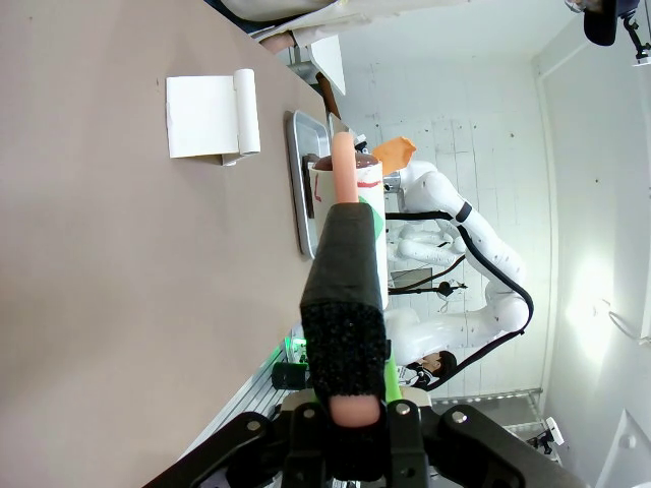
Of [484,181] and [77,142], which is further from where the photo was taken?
[484,181]

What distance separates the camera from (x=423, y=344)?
39.31 inches

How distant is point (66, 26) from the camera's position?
23.0 centimetres

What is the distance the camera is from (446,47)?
317.0 cm

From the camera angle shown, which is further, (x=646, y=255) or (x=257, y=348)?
(x=646, y=255)

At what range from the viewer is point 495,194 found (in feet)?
11.609

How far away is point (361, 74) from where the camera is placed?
3.614 metres

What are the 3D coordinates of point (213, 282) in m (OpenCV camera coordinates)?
(-0.152, 0.044, 0.483)

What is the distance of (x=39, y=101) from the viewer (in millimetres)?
218

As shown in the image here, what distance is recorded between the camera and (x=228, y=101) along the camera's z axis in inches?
16.64

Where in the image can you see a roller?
(345, 264)

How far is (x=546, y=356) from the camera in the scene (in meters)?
3.616

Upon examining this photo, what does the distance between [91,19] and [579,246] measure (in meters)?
3.589

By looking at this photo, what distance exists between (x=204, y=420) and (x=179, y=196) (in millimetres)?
284

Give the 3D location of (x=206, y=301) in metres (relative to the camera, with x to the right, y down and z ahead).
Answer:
(-0.155, 0.068, 0.463)

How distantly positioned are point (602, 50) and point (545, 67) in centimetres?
113.1

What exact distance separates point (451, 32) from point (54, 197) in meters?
3.590

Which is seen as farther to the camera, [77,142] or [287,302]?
[287,302]
